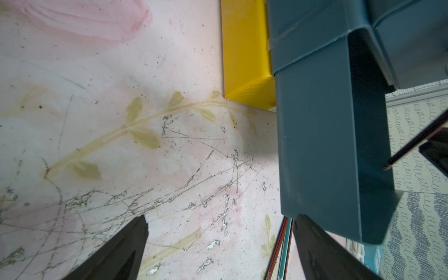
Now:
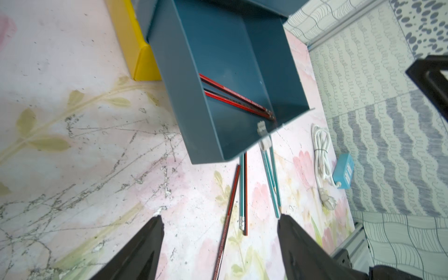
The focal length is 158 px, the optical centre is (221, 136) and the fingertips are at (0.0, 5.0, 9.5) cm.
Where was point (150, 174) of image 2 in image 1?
[214, 199]
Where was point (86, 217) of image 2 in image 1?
[153, 230]
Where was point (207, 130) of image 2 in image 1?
[344, 197]
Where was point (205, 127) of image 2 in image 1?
[339, 189]
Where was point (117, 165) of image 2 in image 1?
[190, 180]
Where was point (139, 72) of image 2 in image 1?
[237, 93]
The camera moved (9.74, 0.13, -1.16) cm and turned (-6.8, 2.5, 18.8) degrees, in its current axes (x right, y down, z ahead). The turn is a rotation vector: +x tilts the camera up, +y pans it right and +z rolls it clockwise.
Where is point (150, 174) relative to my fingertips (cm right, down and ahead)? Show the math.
In image 1: (214, 199)
Lens distortion: small
Without the rotation = (214, 199) rotated by (6.8, -2.5, -18.8) degrees = (225, 179)
Parallax in x = 225 - 150 = 75 px
Pixels from centre = 225 - 221 = 4 px
Depth = (focal length * move right - pixels from centre * move ahead) / parallax = (158 * 9.74 - 4 * (-1.16)) / 75 = (1538.92 - (-4.64)) / 75 = 1543.56 / 75 = 20.6 cm
Right of the camera: about -9.2 cm
Down from the camera: about 4.6 cm
From the fingertips = (right, down, depth) - fingertips = (-9.2, 4.6, 20.6) - (0.0, 5.0, 9.5) = (-9.2, -0.4, 11.1) cm
Between the fingers? no
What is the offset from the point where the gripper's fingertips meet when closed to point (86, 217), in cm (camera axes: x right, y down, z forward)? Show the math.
In image 1: (153, 230)
Lens distortion: small
Without the rotation = (153, 230) rotated by (6.8, -2.5, -18.8) degrees = (179, 224)
Parallax in x = 179 - 86 = 93 px
Pixels from centre = 179 - 221 = -42 px
Depth = (focal length * move right - pixels from centre * move ahead) / parallax = (158 * 9.74 - (-42) * (-1.16)) / 93 = (1538.92 - 48.72) / 93 = 1490.2 / 93 = 16.0 cm
Right of the camera: about -13.6 cm
Down from the camera: about 7.7 cm
From the fingertips = (right, down, depth) - fingertips = (-13.6, 7.7, 16.0) - (0.0, 5.0, 9.5) = (-13.6, 2.7, 6.5) cm
Between the fingers? no
